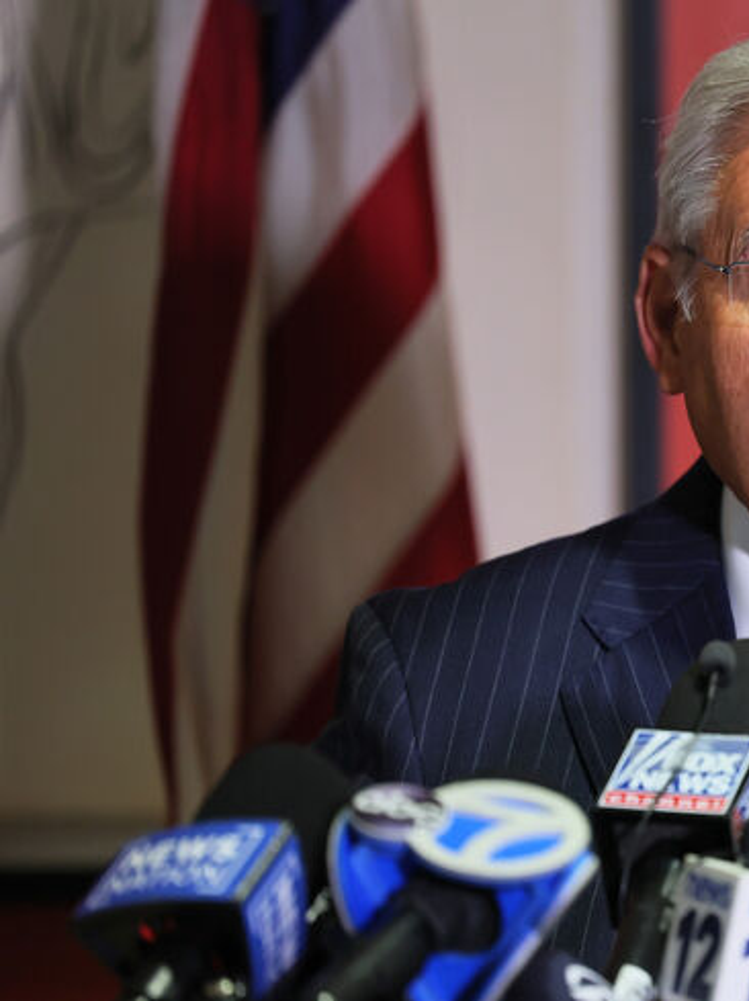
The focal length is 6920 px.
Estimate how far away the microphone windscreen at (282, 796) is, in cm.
286.8
